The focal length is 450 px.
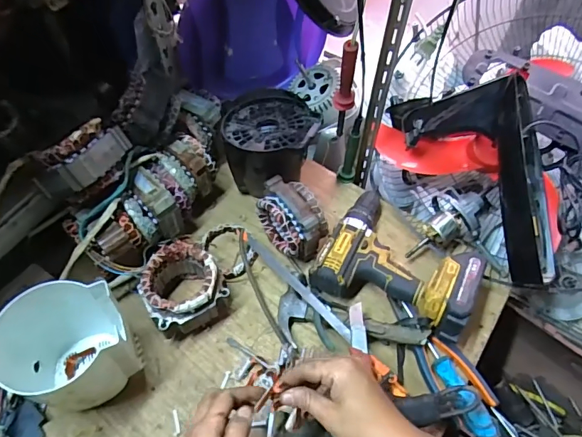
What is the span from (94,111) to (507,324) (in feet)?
2.552

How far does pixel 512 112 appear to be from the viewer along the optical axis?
0.586 metres

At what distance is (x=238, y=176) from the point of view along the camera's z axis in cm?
71.1

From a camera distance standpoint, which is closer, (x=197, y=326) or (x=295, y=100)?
(x=197, y=326)

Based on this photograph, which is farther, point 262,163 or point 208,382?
point 262,163

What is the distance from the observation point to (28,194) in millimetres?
614

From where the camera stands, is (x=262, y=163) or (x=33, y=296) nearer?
(x=33, y=296)

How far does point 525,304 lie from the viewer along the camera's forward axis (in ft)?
2.614

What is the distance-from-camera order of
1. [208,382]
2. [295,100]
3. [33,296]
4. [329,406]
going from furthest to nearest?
[295,100]
[208,382]
[33,296]
[329,406]

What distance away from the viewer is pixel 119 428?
0.558m

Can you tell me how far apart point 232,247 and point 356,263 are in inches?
7.93

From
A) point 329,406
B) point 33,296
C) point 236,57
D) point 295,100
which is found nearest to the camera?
point 329,406

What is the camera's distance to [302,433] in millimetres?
537

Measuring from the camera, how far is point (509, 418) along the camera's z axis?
78.0 centimetres

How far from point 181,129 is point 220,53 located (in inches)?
7.02

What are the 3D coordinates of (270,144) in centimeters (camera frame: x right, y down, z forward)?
(-2.9, -10.2, 61.1)

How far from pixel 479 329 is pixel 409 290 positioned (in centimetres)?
12.8

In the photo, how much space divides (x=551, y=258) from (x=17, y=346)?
28.11 inches

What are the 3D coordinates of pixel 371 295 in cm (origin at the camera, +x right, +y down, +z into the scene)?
(11.9, 11.3, 65.6)

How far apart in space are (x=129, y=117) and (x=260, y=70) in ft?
0.979

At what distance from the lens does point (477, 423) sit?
1.775 feet

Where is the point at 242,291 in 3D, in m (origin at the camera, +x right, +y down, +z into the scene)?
(-0.071, 0.108, 0.658)

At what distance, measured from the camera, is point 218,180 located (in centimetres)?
76.4
